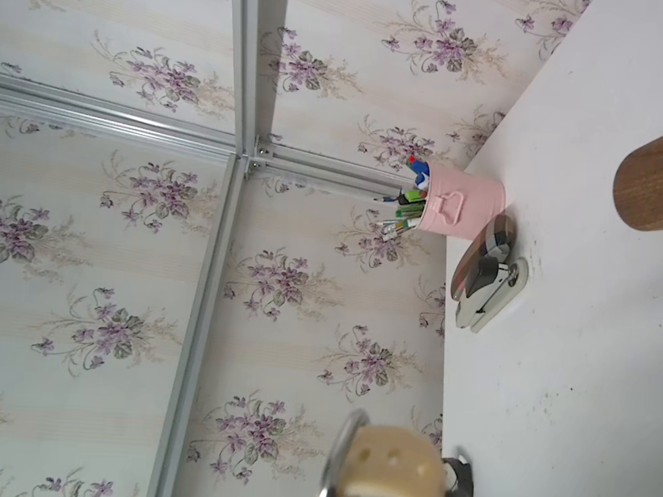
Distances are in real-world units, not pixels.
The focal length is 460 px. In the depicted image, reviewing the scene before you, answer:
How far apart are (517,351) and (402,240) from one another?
16.04 inches

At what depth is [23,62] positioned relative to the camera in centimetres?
79.5

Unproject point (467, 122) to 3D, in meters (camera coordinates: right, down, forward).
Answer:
(0.228, -0.196, 0.731)

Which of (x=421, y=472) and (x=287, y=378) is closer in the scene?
(x=421, y=472)

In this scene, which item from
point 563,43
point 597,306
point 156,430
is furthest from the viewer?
point 156,430

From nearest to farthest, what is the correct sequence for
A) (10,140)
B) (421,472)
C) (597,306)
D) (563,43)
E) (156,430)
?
(421,472)
(597,306)
(563,43)
(156,430)
(10,140)

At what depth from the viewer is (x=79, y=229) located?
0.80 meters

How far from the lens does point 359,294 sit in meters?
0.84

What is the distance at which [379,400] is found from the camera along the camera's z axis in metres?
0.78

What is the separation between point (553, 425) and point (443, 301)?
1.445ft

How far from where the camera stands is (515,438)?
0.48 meters

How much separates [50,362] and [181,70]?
0.43 metres

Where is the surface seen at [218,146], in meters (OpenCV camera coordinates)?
(-0.182, -0.163, 0.856)

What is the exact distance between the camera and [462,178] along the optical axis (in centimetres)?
60.9

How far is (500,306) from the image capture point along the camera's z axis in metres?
0.56

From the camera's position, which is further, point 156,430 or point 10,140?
point 10,140

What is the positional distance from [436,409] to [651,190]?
618 millimetres

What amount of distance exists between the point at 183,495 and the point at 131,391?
156mm

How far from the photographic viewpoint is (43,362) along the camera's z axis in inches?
28.65

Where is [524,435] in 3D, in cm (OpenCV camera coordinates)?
(21.3, 19.3, 46.9)

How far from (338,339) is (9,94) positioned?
61.1 centimetres

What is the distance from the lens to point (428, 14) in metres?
0.59

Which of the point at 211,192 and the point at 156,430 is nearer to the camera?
the point at 156,430
